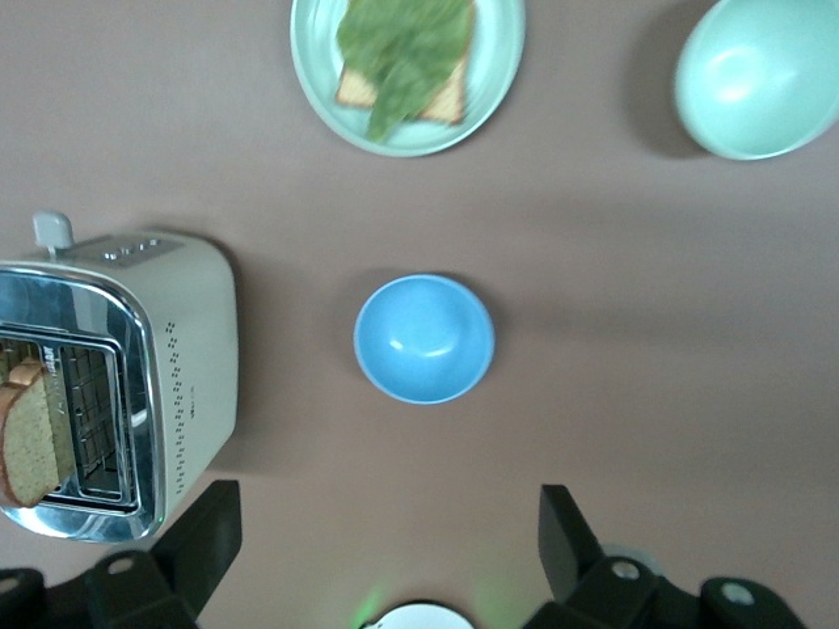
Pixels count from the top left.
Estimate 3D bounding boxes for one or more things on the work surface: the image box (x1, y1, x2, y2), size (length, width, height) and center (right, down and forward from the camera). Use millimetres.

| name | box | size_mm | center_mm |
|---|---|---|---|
| blue bowl | [354, 274, 494, 405] | [135, 128, 42] | [4, 23, 529] |

